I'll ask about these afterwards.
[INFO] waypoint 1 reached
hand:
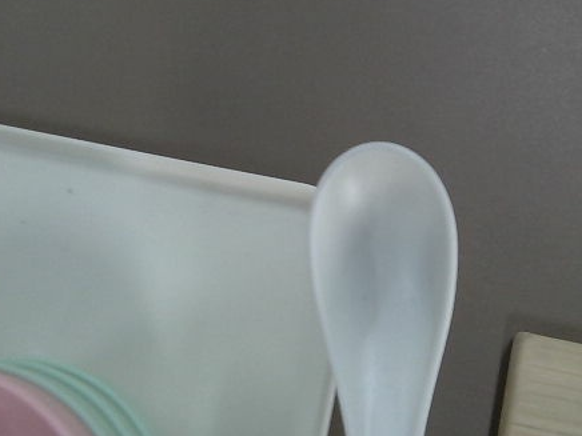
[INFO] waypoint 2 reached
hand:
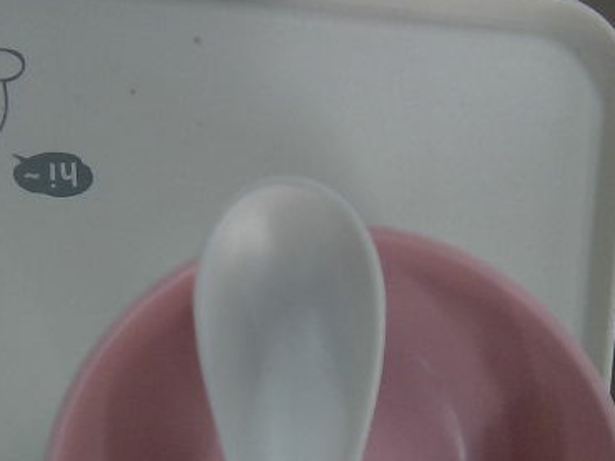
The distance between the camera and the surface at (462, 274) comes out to 8.0in.
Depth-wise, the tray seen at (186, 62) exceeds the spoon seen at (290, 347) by 4.4in.
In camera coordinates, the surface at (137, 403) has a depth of 7.9in.
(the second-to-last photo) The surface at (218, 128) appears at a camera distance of 13.7in.
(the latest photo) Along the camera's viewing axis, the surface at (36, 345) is 10.4in out.
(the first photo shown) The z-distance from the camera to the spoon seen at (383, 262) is 6.5in.
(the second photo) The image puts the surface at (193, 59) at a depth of 11.1in.
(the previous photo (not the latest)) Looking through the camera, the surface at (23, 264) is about 13.8in away.
